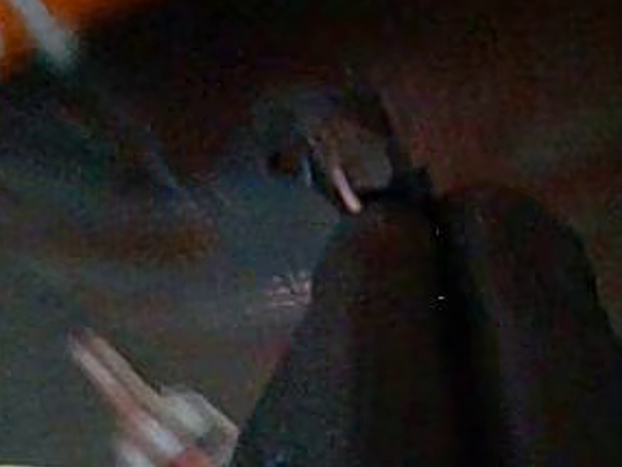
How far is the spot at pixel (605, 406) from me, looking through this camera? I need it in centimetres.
It's 6.3 cm away.
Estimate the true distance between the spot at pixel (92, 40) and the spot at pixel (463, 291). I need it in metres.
approx 0.192 m
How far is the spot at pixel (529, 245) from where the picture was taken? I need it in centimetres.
Approximately 7.8 cm.
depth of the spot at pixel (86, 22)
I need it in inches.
I'd estimate 9.3 in.
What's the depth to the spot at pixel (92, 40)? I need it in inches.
Approximately 9.6 in.
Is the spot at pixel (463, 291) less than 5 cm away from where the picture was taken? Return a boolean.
False
